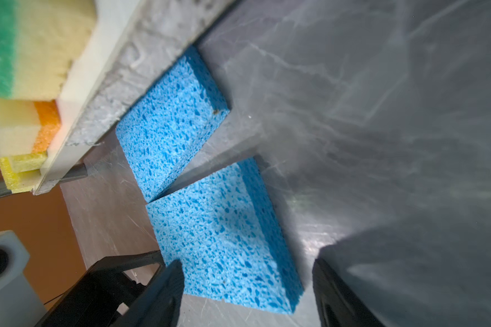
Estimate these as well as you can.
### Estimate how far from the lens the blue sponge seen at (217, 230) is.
11.4 cm.

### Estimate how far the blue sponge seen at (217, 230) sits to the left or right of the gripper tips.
1.7 cm left.

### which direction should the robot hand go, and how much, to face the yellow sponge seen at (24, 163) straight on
15.5 cm left; 2.7 cm up.

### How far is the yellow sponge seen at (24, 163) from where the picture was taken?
13.2 cm.

